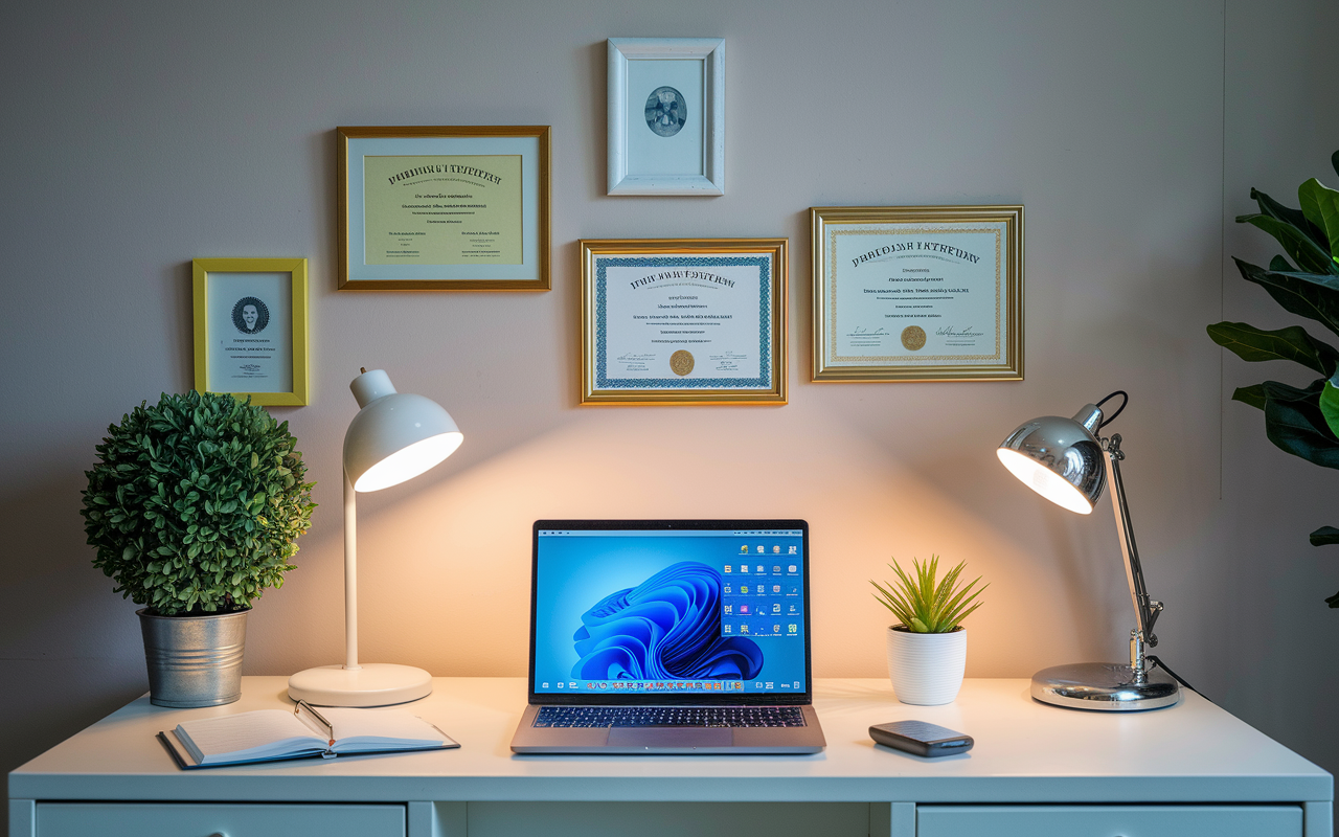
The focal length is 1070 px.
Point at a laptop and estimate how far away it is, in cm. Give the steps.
Position in the image: (670, 637)
Opposite edges: (530, 640), (807, 635)
Span in pixels = sqrt((807 - 530)^2 + (640 - 635)^2) = 277 px
Real span ≈ 31.5 cm
Depth = focal length * real span / span in pixels = 1070 * 31.5 / 277 = 121.7 cm
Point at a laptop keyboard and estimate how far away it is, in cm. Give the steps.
Position in the image: (670, 717)
Opposite edges: (536, 717), (803, 717)
Span in pixels = 803 - 536 = 267 px
Real span ≈ 28.9 cm
Depth = focal length * real span / span in pixels = 1070 * 28.9 / 267 = 115.8 cm
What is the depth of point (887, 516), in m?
1.357
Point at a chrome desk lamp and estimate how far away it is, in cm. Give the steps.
Position in the image: (1079, 491)
Opposite edges: (1062, 419), (1124, 710)
Span in pixels = sqrt((1124 - 1062)^2 + (710 - 419)^2) = 298 px
Real span ≈ 33.5 cm
Depth = focal length * real span / span in pixels = 1070 * 33.5 / 298 = 120.3 cm
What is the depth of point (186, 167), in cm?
135.0
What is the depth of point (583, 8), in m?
1.341
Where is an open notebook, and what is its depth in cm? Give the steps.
Position in the image: (297, 734)
Opposite edges: (161, 740), (455, 742)
Span in pixels = sqrt((455 - 161)^2 + (742 - 740)^2) = 294 px
Real span ≈ 29.6 cm
Depth = focal length * real span / span in pixels = 1070 * 29.6 / 294 = 107.7 cm
